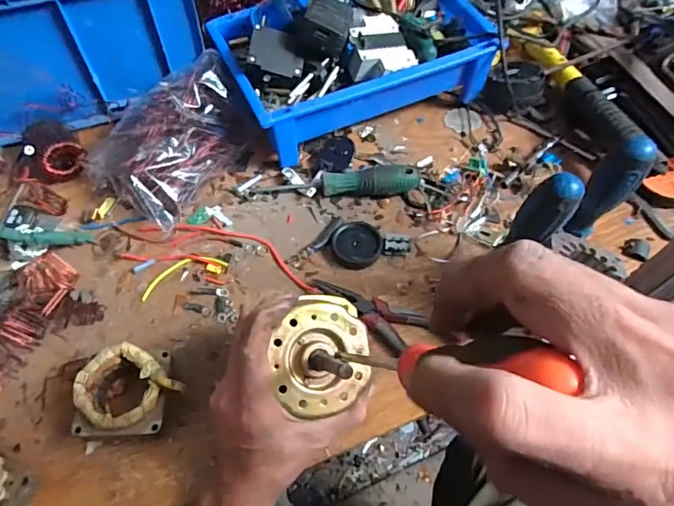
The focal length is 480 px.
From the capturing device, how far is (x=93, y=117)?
0.595m

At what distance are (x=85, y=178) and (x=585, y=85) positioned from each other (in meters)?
0.617

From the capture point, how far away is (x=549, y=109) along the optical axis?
2.082 ft

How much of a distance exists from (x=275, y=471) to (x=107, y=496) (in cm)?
15.4

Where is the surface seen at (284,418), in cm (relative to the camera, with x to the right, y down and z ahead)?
(-3.9, 12.0, 34.1)

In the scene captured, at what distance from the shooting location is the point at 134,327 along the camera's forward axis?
46.8 centimetres

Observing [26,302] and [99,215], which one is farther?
[99,215]

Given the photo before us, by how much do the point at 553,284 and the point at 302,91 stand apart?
1.569ft

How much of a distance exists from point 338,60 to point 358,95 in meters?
0.050

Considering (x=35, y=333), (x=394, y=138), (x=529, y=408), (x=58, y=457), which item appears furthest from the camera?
(x=394, y=138)

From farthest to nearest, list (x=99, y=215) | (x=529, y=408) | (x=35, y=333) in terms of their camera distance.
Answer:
(x=99, y=215), (x=35, y=333), (x=529, y=408)

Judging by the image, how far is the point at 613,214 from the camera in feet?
1.853

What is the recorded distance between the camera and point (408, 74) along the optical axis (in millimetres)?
551

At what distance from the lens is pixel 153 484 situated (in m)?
0.395

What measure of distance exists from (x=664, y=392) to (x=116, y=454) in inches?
16.51

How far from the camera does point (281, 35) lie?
1.812ft

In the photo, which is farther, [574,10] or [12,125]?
[574,10]

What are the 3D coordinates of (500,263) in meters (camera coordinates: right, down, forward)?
(0.051, 0.003, 0.152)

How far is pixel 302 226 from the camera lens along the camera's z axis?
0.539 meters

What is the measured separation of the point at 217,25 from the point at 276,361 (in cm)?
46.9

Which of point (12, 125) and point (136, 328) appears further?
point (12, 125)

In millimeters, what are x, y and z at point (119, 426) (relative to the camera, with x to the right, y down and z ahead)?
(-179, 142, 378)

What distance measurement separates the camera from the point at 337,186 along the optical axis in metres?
0.547
